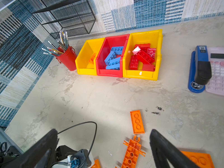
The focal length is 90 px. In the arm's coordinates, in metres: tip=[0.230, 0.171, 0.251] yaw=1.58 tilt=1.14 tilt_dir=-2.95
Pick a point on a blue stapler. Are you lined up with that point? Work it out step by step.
Blue stapler: pixel (198, 69)
Going straight down, the gripper lands at: (132, 149)
Error right in the image ≈ 0.212 m
Error up in the image ≈ 0.160 m
Image right, in the arm's axes = (cos(yaw), sin(yaw)) = (cos(1.58), sin(1.58)) = (-0.009, 1.000)
Image up, in the arm's axes = (-sin(yaw), cos(yaw)) = (-1.000, -0.009)
Move = error right × image right + error up × image up = 0.212 × (-0.009, 1.000) + 0.160 × (-1.000, -0.009) = (-0.162, 0.211) m
Goal = tip + move = (0.230, 0.171) + (-0.162, 0.211) = (0.068, 0.382) m
Length of the move = √((-0.162)² + 0.211²) = 0.266 m
Lined up (within 0.02 m)? 0.266 ≥ 0.02, so no
